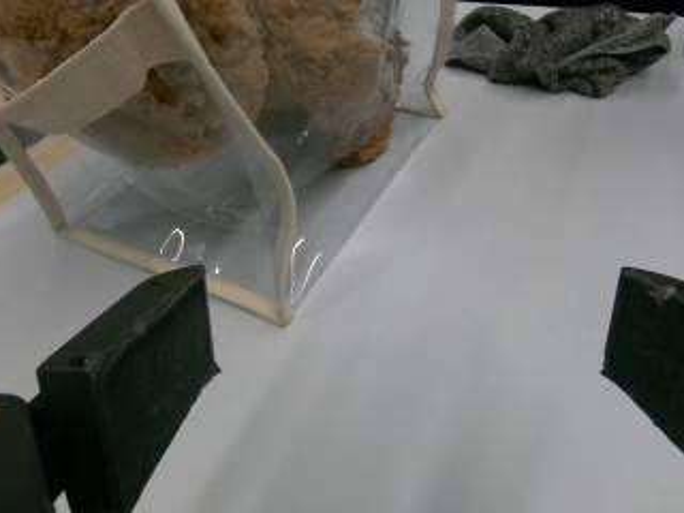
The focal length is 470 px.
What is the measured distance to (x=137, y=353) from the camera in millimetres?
70

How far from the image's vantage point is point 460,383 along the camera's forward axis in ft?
0.783

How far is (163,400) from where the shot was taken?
0.077 metres

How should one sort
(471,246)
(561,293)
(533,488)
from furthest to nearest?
(471,246)
(561,293)
(533,488)

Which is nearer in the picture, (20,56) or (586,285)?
(20,56)

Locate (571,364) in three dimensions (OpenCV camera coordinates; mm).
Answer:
(121, 57, 237)

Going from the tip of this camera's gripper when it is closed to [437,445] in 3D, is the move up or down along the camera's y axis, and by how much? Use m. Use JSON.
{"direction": "down", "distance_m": 0.083}

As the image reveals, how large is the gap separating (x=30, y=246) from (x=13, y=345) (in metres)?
0.091

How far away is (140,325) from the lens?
0.072 metres

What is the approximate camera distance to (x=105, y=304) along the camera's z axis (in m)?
0.304

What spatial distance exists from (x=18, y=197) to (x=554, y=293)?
418mm

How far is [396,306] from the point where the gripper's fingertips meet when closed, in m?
0.166

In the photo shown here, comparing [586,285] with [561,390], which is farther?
[586,285]

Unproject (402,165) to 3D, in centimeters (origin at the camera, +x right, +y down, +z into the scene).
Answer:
(4.9, -7.2, 36.7)

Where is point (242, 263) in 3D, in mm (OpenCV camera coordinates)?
(-66, 5, 314)

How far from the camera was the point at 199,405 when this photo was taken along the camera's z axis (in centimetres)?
24.8

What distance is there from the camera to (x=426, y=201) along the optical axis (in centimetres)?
33.5

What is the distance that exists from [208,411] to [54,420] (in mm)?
193

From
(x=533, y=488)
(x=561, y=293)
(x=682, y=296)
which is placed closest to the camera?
(x=682, y=296)

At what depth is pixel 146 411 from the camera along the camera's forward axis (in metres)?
0.072

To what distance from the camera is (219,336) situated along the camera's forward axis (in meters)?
0.277

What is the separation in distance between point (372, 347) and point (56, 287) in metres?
0.219

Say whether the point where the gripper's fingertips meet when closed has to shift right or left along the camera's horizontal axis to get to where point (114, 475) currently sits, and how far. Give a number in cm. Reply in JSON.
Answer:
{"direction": "left", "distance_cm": 4.7}

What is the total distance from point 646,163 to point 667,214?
0.056 m

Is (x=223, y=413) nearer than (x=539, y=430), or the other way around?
(x=539, y=430)

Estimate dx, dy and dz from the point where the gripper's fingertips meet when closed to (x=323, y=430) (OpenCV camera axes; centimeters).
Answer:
(-2.5, 7.9, 11.8)
